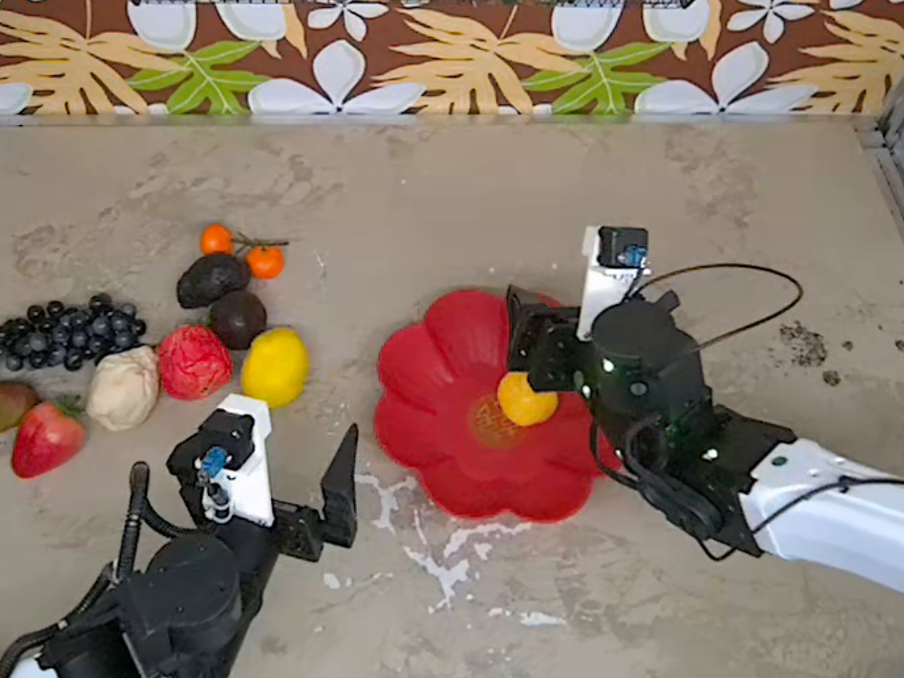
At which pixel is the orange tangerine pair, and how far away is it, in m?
(266, 258), 1.058 m
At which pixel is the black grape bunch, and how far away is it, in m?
(50, 335), 0.974 m
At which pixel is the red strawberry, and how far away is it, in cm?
(49, 436), 91.3 cm
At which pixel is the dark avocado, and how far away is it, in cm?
(201, 279), 102.1 cm
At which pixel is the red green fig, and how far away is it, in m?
(7, 400), 0.935 m
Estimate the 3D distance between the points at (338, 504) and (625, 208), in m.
0.581
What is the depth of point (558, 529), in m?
0.897
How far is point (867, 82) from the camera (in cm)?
122.6
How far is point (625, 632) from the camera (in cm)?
84.3
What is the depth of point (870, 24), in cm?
115.1
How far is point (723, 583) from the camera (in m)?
0.871
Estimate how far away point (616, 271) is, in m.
0.729
